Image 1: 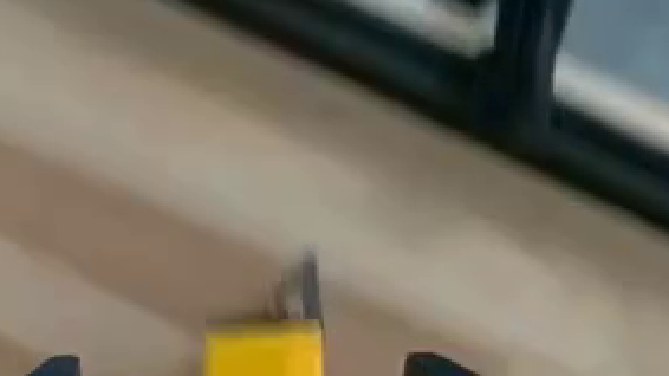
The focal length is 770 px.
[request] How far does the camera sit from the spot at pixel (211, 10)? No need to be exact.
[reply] Its depth is about 0.27 meters.
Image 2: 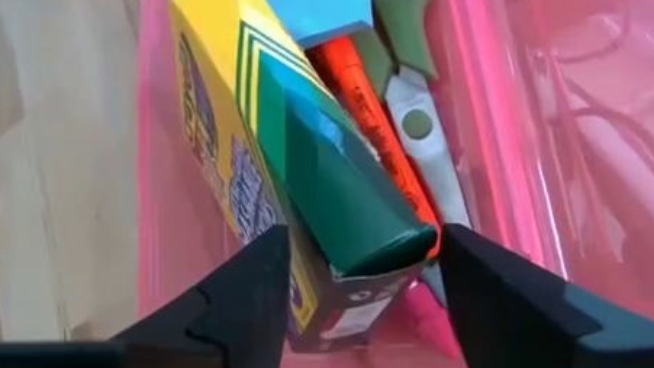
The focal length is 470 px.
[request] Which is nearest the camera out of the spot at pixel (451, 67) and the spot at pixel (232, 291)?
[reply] The nearer one is the spot at pixel (232, 291).
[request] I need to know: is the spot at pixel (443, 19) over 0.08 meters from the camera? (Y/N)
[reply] Y
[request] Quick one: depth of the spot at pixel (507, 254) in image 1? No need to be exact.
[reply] The camera is 0.28 meters from the spot at pixel (507, 254) in image 1.
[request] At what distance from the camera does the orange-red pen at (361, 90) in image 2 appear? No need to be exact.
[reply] About 0.17 meters.
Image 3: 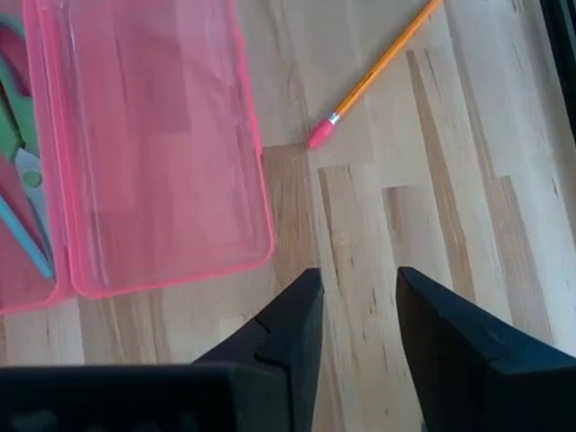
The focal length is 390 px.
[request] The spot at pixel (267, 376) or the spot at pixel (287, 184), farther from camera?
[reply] The spot at pixel (287, 184) is the more distant one.
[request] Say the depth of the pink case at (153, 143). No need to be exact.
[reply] 0.29 meters or so.
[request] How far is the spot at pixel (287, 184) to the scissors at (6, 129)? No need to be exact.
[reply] Just about 0.19 meters.
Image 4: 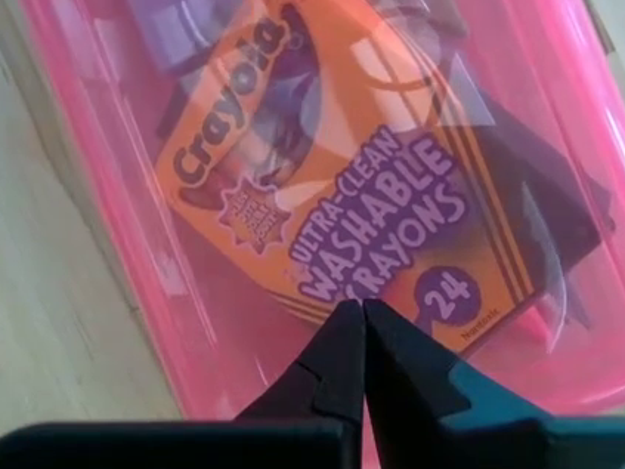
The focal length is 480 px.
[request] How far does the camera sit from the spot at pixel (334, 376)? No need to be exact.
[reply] Around 0.07 meters.
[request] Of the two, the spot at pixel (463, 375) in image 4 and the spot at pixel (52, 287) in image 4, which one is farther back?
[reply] It would be the spot at pixel (52, 287) in image 4.
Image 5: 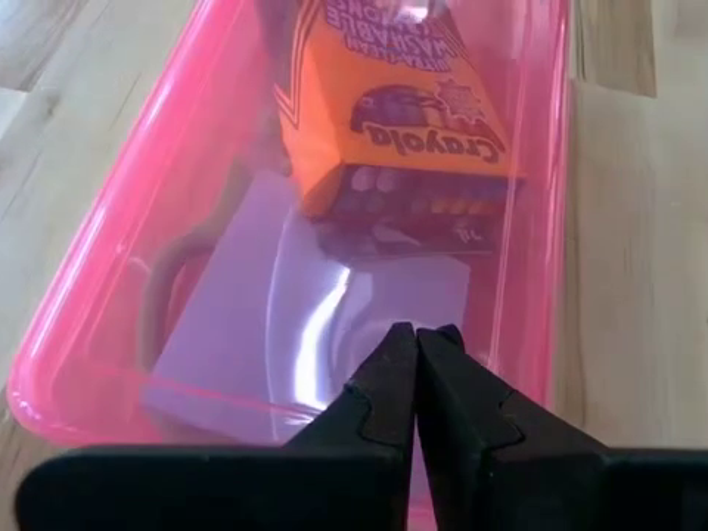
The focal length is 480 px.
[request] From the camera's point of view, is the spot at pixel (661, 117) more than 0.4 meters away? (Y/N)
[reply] N
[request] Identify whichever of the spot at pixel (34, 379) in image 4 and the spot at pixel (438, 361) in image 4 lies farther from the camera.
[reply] That's the spot at pixel (34, 379) in image 4.
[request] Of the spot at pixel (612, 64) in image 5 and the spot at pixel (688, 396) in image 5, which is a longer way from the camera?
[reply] The spot at pixel (612, 64) in image 5.
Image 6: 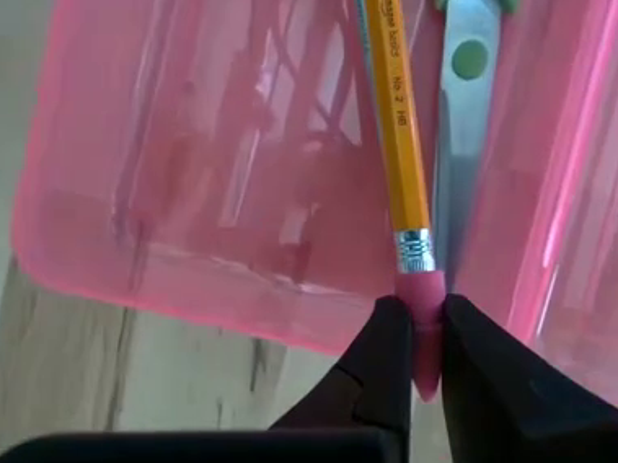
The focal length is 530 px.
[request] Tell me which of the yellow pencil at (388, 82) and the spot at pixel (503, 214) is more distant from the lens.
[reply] The spot at pixel (503, 214) is deeper.
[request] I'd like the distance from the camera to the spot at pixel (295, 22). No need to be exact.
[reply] It's 0.16 meters away.
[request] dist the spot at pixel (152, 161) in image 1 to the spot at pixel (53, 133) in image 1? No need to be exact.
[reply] Best guess: 0.03 meters.
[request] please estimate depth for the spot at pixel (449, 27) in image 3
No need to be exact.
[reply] Estimated at 0.33 meters.
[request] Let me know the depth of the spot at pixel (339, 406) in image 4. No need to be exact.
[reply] It's about 0.06 meters away.
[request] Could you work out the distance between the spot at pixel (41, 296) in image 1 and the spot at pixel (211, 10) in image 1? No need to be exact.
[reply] That's roughly 0.11 meters.
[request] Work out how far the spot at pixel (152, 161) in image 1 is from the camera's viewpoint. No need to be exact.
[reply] It's roughly 0.25 meters from the lens.
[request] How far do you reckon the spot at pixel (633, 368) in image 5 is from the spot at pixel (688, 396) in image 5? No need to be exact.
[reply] Estimated: 0.02 meters.
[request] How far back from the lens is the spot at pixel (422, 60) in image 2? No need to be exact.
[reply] About 0.18 meters from the camera.
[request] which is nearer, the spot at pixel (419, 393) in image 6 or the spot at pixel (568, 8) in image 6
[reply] The spot at pixel (419, 393) in image 6 sits closer.
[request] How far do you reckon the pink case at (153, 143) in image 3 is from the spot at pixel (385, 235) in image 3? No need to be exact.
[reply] Just about 0.19 meters.
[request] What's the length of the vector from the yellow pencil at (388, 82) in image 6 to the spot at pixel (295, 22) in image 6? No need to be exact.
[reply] Straight line: 0.07 meters.
